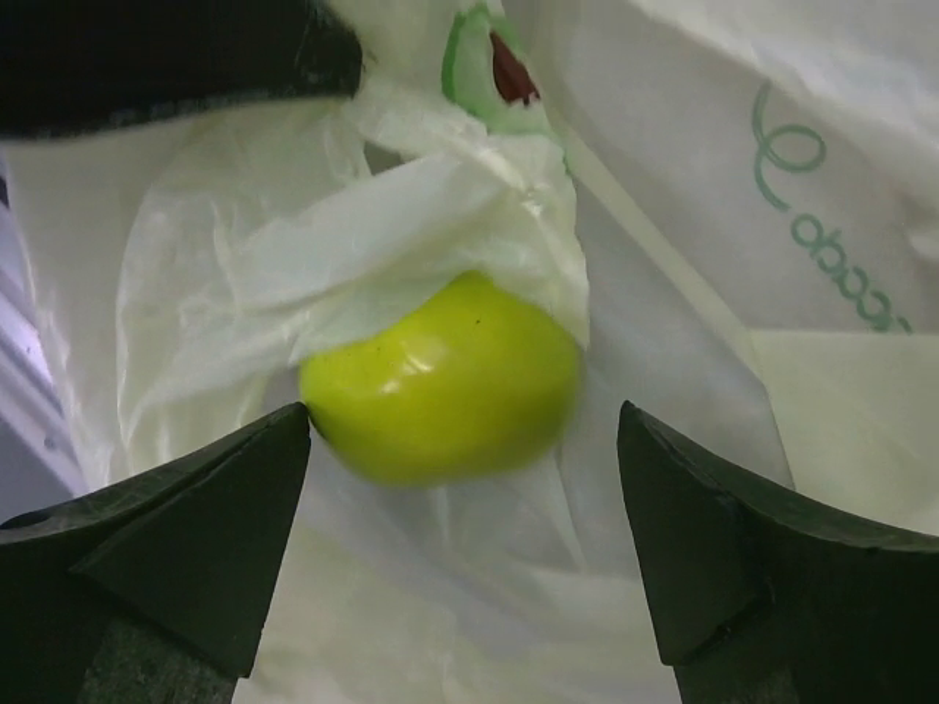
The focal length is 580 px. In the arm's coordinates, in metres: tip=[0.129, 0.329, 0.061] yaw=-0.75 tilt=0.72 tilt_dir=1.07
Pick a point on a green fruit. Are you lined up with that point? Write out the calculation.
Green fruit: pixel (461, 392)
Spot straight below the gripper: (460, 420)
Offset right in the image ≈ 0.003 m
Offset up in the image ≈ 0.011 m
Image right, in the arm's axes = (cos(yaw), sin(yaw)) = (cos(-0.75), sin(-0.75)) = (0.732, -0.682)
Image up, in the arm's axes = (-sin(yaw), cos(yaw)) = (0.682, 0.732)
Move = offset right × image right + offset up × image up = 0.003 × (0.732, -0.682) + 0.011 × (0.682, 0.732) = (0.010, 0.006) m
Target = tip + move = (0.129, 0.329) + (0.010, 0.006) = (0.139, 0.335) m
Distance to move = √(0.010² + 0.006²) = 0.012 m
Lined up (within 0.02 m)? 0.012 < 0.02, so yes
